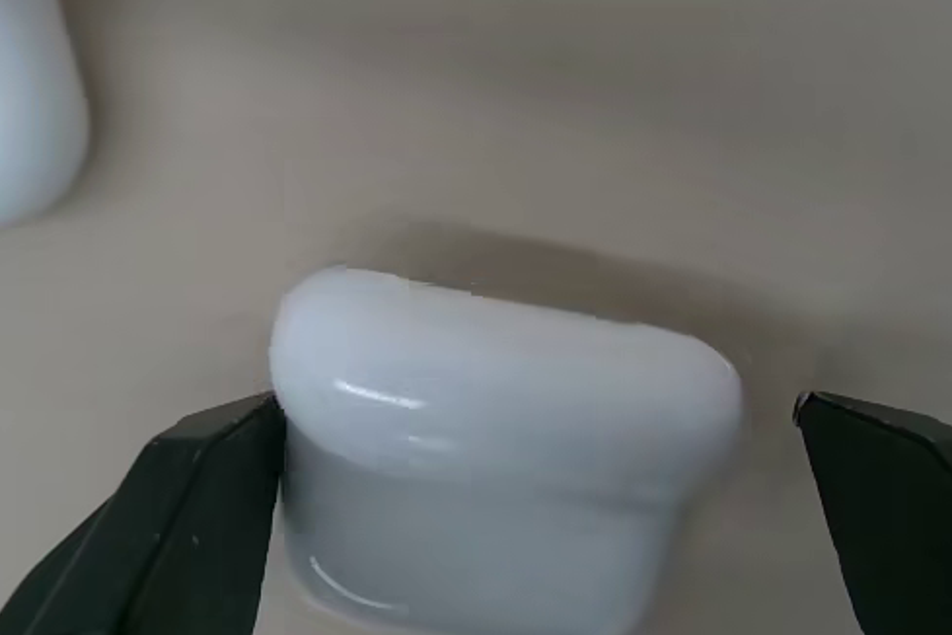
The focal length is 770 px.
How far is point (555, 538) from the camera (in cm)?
9.0
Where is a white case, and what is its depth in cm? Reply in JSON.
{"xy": [503, 478], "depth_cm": 8.3}
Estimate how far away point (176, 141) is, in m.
0.095
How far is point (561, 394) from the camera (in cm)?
7.9
